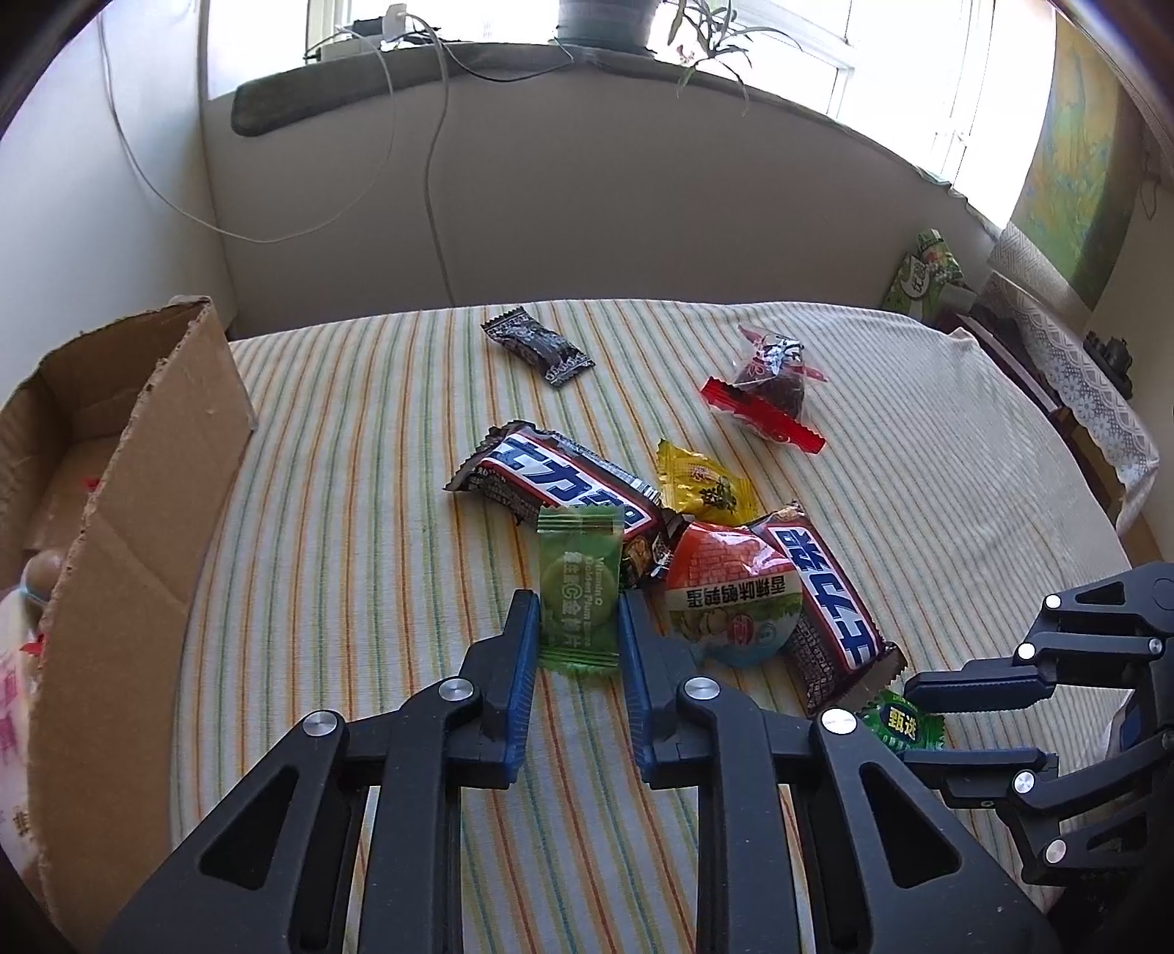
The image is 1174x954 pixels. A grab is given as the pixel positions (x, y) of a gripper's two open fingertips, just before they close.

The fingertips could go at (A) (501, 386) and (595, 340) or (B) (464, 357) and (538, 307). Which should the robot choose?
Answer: B

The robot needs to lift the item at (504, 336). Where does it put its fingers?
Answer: [[457, 362], [569, 319]]

